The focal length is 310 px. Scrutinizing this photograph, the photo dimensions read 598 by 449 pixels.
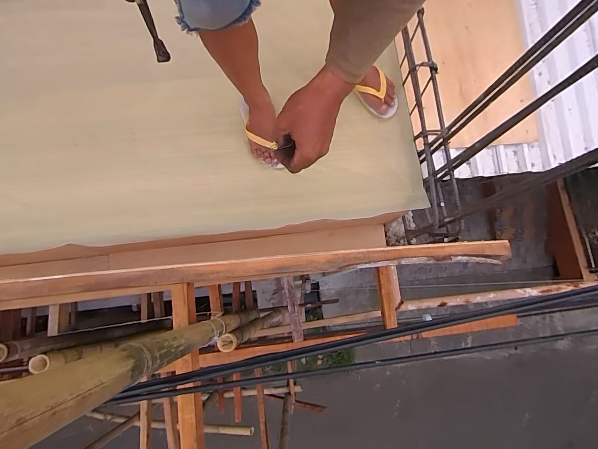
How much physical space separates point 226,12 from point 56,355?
1221 millimetres

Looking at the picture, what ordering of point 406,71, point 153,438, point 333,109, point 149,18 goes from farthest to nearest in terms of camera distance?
1. point 153,438
2. point 406,71
3. point 149,18
4. point 333,109

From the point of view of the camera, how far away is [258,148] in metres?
0.897

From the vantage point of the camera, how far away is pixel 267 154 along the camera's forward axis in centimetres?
89.2

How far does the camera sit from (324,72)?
0.345m

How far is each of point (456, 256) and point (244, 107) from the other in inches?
28.38

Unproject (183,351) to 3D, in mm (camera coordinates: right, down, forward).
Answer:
(-206, 225, 546)

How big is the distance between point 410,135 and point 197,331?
0.787 meters

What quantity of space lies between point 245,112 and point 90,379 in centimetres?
78.8

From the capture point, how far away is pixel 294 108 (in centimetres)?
38.2

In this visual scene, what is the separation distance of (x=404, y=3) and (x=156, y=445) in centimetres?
253.0

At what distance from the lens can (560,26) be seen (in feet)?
1.534

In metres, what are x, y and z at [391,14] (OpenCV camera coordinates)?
(0.088, -0.200, 0.293)

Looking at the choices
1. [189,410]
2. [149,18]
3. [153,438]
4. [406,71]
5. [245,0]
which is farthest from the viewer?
[153,438]

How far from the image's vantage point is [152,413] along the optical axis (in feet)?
6.607

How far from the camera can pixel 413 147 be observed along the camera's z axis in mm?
916

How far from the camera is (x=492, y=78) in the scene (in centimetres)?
211.2

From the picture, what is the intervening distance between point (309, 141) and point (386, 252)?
0.467 metres

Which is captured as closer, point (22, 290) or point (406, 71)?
point (22, 290)

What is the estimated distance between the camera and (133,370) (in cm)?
37.7

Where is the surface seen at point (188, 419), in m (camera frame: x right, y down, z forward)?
(-0.255, 0.450, 0.709)

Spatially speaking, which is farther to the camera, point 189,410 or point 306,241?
point 306,241

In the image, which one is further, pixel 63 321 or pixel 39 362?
pixel 63 321
